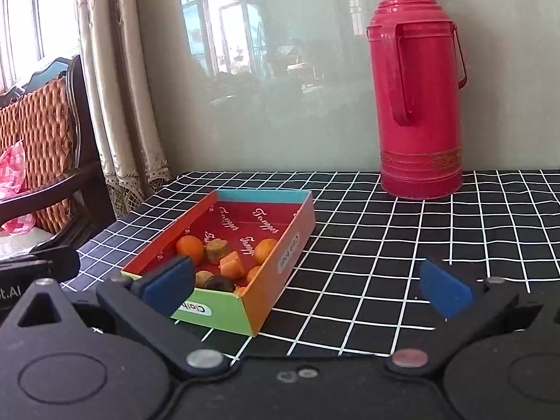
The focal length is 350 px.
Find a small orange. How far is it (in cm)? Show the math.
Location: (189, 244)
Edge pixels: (178, 239), (204, 256)
Apparent span = sqrt((204 - 178)**2 + (256 - 239)**2) = 31 px
Actual span ~ 4.0 cm
Depth = focal length * actual span / apparent span = 350 * 4.0 / 31 = 45.2 cm
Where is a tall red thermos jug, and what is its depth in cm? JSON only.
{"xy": [412, 35], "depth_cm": 45.1}
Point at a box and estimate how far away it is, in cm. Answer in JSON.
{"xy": [243, 217], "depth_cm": 54.0}
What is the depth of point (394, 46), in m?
0.437
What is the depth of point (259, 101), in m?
0.746
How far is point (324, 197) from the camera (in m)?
0.598
